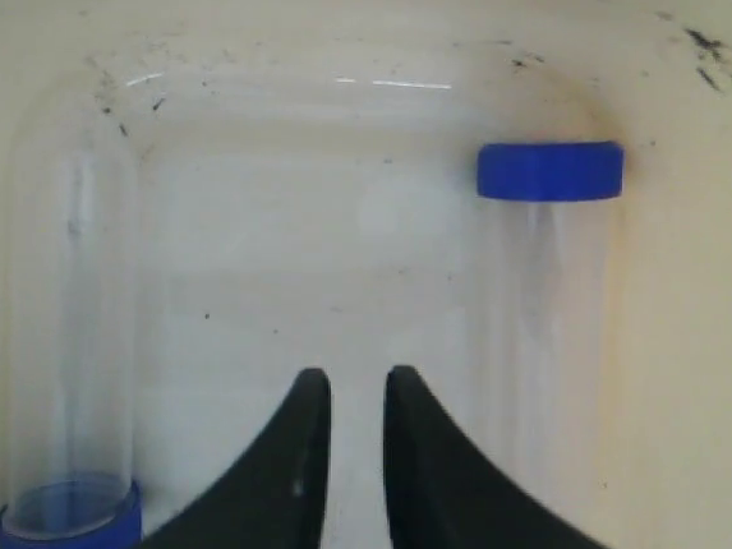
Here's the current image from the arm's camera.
Q1. Estimate how far from the lens the surface at 655,270 is. Give it in m. Answer in a sentence.
A1. The surface at 655,270 sits 0.148 metres from the camera.

Q2. What distance separates the surface at 254,63 from the camera? Give it in m. Answer in a sentence.
A2. The distance between the camera and the surface at 254,63 comes out to 0.162 metres.

Q3. What distance separates the surface at 574,10 from the camera? Give it in m. Answer in a sentence.
A3. The distance between the lens and the surface at 574,10 is 0.122 metres.

Q4. What's the z-distance of the surface at 47,254 from the camera? Give it in m. Answer in a sentence.
A4. In this image, the depth of the surface at 47,254 is roughly 0.168 metres.

Q5. quick check: the surface at 474,424 or the surface at 210,10 closer to cam? Answer in a sentence.
A5. In this photo, of the surface at 474,424 and the surface at 210,10, the one closer to the camera is the surface at 210,10.

Q6. Does the surface at 49,162 fall at a range of less than 0.2 metres from the camera? Answer yes or no.
A6. yes

